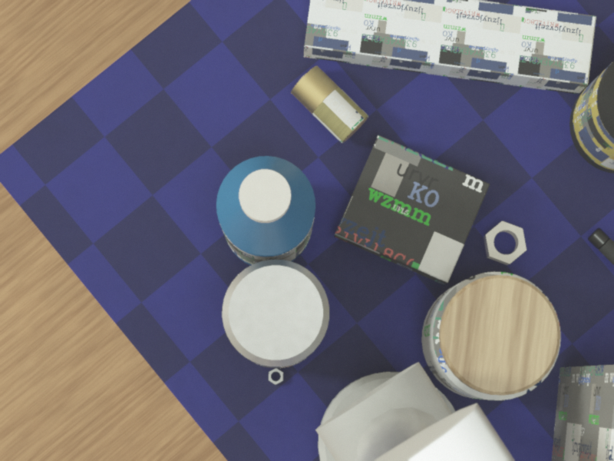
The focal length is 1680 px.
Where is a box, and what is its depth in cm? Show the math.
Location: (411, 210)
Edges: (356, 186), (467, 234)
Apparent size = √((467 − 356)² + (234 − 186)²) = 121 px
Real size ≈ 8.1 cm
Depth = focal length × real size ÷ apparent size = 1680 × 8.1 ÷ 121 = 112.5 cm
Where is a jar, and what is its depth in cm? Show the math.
Location: (491, 336)
Edges: (491, 272), (491, 399)
Apparent size = 399 − 272 = 127 px
Real size ≈ 8.1 cm
Depth = focal length × real size ÷ apparent size = 1680 × 8.1 ÷ 127 = 107.1 cm
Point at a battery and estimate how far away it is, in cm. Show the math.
Location: (329, 104)
Edges: (301, 77), (356, 130)
Apparent size = √((356 − 301)² + (130 − 77)²) = 76 px
Real size ≈ 5.2 cm
Depth = focal length × real size ÷ apparent size = 1680 × 5.2 ÷ 76 = 114.9 cm
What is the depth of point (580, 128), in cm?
113.0
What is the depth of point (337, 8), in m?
1.134
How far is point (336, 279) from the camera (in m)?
1.156
